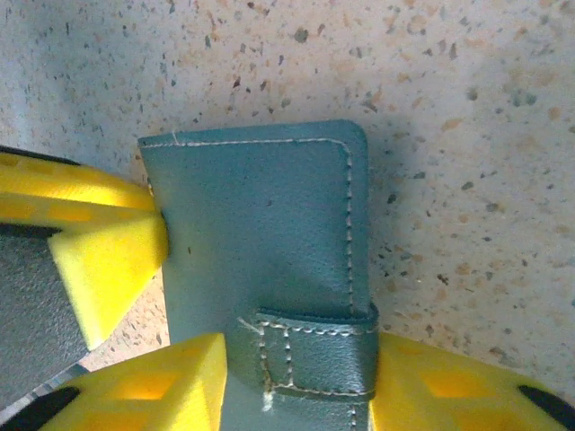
From the camera's point of view, is the surface at (131, 142) or the surface at (434, 326) farther away? the surface at (131, 142)
Does the surface at (455, 46) fall at a range of less than 11cm from the camera? (Y/N) Y
Report the depth value at the surface at (493, 208). Report lengths in cm. roughly 7.2cm
Now find how far the surface at (434, 326) is from the surface at (346, 228). Report lengths in cm. roughly 3.6cm
What's the z-distance of the surface at (338, 19) from the camera? Report lengths in cm. roughly 7.9cm
What's the camera depth reading for the surface at (346, 228)? Report lengths in cm. roughly 7.4cm
Measure the surface at (493, 208) to the surface at (131, 142), straight line. Report lengths in cm. roughly 12.0cm
